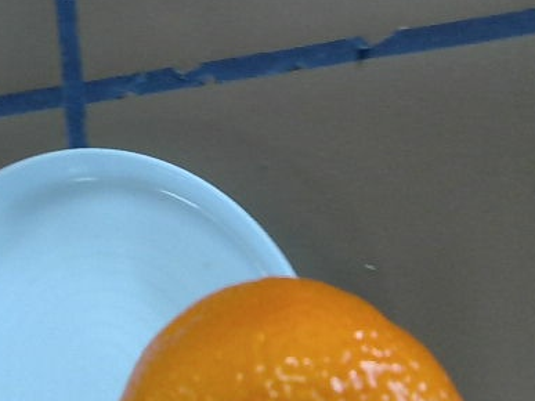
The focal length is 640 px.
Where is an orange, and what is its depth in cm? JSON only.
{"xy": [295, 372], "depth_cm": 10.0}
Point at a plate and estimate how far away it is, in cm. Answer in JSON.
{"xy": [46, 304], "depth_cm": 27.2}
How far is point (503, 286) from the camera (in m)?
0.237
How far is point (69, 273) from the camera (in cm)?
27.1
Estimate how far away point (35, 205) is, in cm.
27.4
